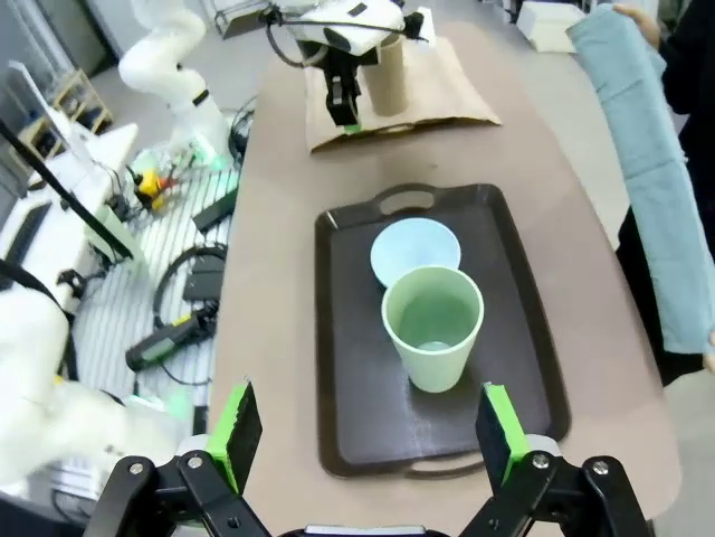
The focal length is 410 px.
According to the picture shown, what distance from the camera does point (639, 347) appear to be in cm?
43.6

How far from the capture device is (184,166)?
3.199 feet

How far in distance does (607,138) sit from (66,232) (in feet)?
7.728

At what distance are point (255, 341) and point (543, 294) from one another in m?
0.398

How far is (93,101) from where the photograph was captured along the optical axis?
2.786 metres

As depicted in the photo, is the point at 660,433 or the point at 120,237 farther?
the point at 120,237

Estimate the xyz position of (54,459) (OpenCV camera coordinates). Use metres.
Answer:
(-0.400, 0.235, 0.378)

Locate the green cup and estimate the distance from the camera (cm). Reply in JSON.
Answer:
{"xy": [432, 324], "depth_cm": 43.8}

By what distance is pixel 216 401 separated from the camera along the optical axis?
509 mm

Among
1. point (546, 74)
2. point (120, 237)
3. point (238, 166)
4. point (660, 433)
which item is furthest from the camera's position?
point (546, 74)

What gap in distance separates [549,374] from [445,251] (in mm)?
198

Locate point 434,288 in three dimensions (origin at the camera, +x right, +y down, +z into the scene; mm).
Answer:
(68, 9, 384)

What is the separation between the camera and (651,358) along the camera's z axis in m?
0.424

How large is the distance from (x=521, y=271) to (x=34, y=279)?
0.644m

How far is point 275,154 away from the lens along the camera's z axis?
0.760 meters

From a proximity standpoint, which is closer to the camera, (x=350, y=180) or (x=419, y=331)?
(x=419, y=331)

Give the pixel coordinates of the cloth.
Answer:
[648,168]

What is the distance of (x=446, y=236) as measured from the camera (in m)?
0.511

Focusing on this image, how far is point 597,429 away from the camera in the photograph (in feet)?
1.308
